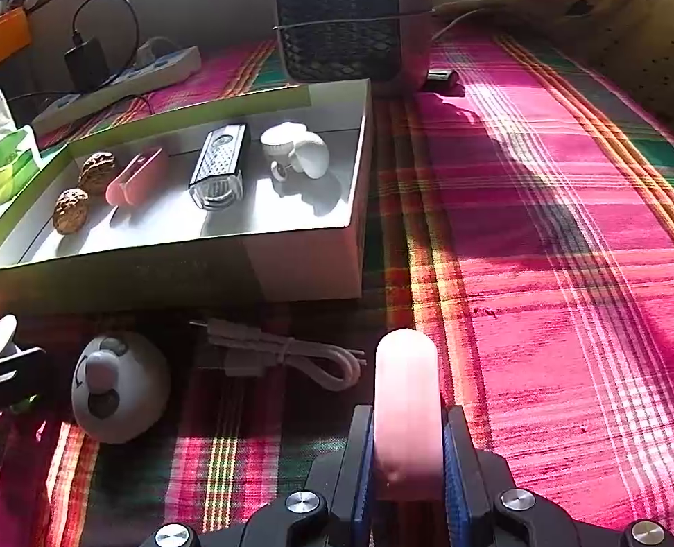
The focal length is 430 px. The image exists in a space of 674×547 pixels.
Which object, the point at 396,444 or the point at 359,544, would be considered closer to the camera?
the point at 359,544

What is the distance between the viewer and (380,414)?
0.349 ft

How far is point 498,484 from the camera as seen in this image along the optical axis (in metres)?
0.08

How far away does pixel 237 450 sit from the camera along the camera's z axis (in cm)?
12.8

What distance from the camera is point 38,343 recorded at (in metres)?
0.18

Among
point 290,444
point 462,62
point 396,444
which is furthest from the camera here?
point 462,62

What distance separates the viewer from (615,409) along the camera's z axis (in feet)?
0.37

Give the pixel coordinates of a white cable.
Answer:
[282,356]

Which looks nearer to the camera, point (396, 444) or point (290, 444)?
point (396, 444)

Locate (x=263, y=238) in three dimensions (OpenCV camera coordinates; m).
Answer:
(-0.025, -0.012, 0.143)

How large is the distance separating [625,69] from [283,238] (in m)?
0.67

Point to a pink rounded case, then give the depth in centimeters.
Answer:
(406, 401), 10.6 centimeters

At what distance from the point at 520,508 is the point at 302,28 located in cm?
30.7

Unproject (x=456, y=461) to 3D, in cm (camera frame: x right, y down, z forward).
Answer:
(2.6, 4.2, 8.5)

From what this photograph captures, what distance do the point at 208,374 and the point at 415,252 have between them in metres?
0.10

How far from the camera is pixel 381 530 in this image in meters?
0.10

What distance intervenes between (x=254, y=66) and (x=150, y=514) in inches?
17.24

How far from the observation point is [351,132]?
10.17 inches

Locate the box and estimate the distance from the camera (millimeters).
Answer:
[184, 262], 154 millimeters

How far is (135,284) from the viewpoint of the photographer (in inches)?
6.55
